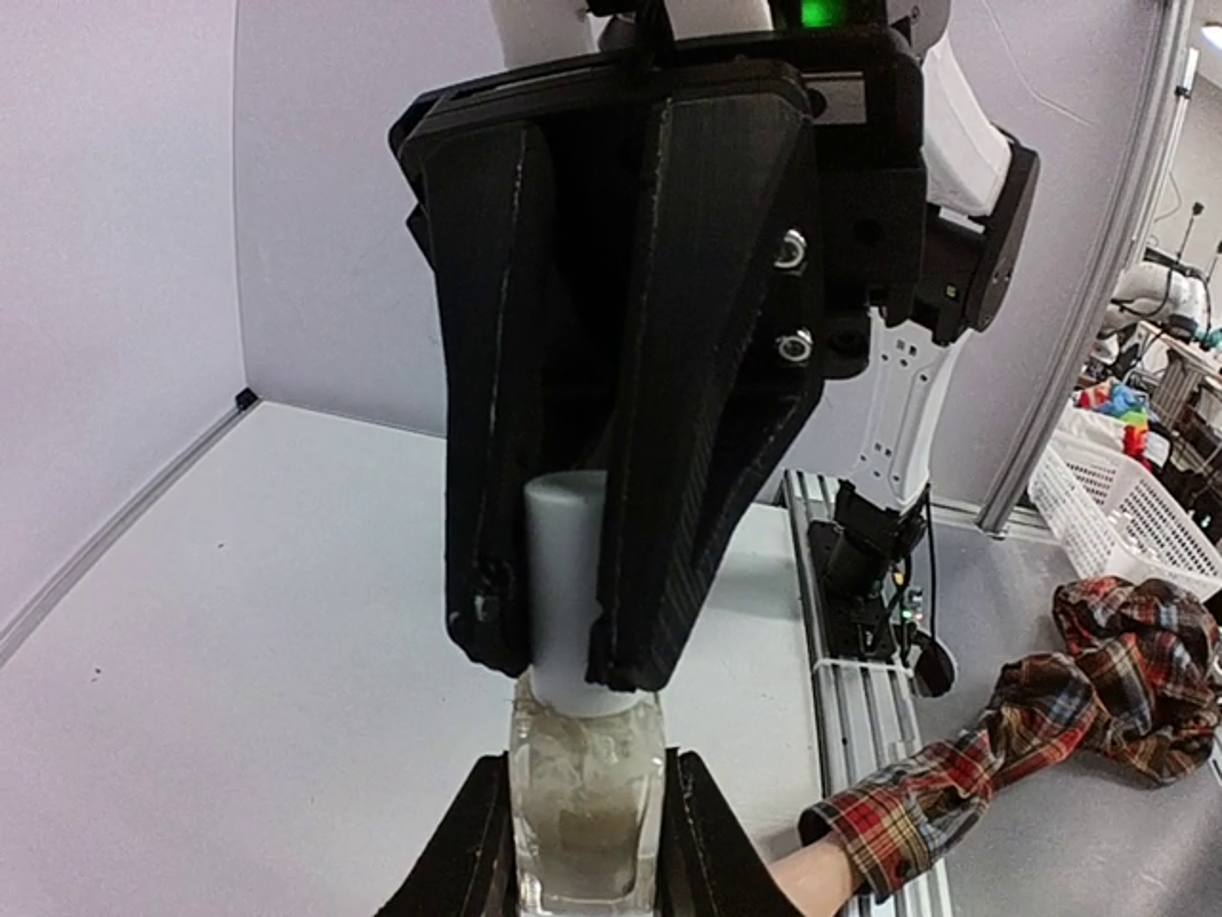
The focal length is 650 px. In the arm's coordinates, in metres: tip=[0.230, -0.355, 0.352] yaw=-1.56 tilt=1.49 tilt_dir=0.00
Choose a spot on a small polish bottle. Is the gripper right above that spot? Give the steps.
Small polish bottle: at (585, 793)
Spot straight below the gripper: (596, 775)
Offset right in the picture ≈ -0.004 m
Offset up in the picture ≈ -0.012 m
Picture right, in the arm's axes = (cos(yaw), sin(yaw)) = (cos(-1.56), sin(-1.56)) = (0.011, -1.000)
Picture up, in the arm's axes = (-sin(yaw), cos(yaw)) = (1.000, 0.011)
Move = offset right × picture right + offset up × picture up = -0.004 × (0.011, -1.000) + (-0.012) × (1.000, 0.011) = (-0.012, 0.004) m
New position = tip + move = (0.230, -0.355) + (-0.012, 0.004) = (0.218, -0.351) m
Distance to move = √((-0.012)² + 0.004²) = 0.013 m
Lined up (within 0.02 m)? 0.013 < 0.02, so yes
